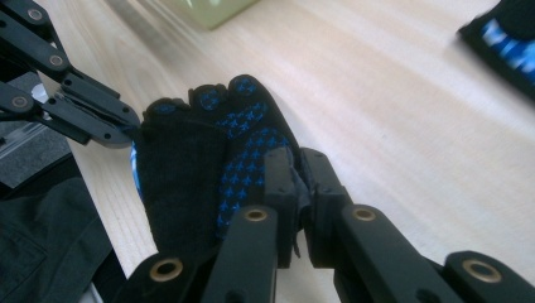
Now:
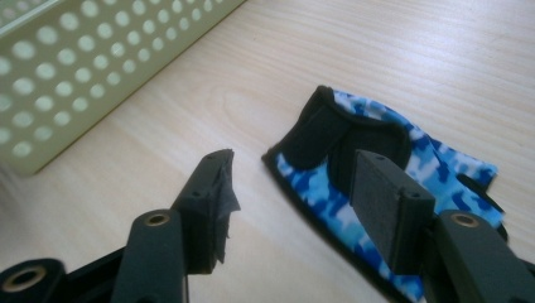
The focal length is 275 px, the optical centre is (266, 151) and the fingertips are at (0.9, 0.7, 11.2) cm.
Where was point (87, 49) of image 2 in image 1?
out of view
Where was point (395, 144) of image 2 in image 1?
out of view
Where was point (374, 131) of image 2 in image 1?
out of view
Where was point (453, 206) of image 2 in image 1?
out of view
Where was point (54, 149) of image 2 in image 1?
[232, 9]
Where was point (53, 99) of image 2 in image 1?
out of view
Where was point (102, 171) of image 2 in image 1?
[277, 32]
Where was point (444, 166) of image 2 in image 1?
out of view
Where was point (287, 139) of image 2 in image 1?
[503, 6]
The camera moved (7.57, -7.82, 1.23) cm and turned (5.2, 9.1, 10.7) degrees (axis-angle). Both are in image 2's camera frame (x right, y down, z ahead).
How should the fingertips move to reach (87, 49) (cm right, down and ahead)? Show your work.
Same point in image 1: out of view, so can't triangulate
Depth by eye ≈ 18.0 cm
Right of the camera ≈ -11.9 cm
Down from the camera ≈ -6.7 cm
From the fingertips = (right, down, depth) − fingertips = (-11.9, -6.7, 18.0) − (0.9, 0.7, 11.2) = (-12.8, -7.4, 6.8) cm
Between the fingers? no
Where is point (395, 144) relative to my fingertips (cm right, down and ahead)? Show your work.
Same point in image 1: out of view, so can't triangulate
Depth by eye ≈ 15.9 cm
Right of the camera = (x − centre x) × depth / focal length = (395 − 266) × 15.9 / 275 = 7.5 cm
Down from the camera = (y − centre y) × depth / focal length = (144 − 151) × 15.9 / 275 = -0.4 cm
From the fingertips = (right, down, depth) − fingertips = (7.5, -0.4, 15.9) − (0.9, 0.7, 11.2) = (6.6, -1.1, 4.7) cm
Between the fingers? no
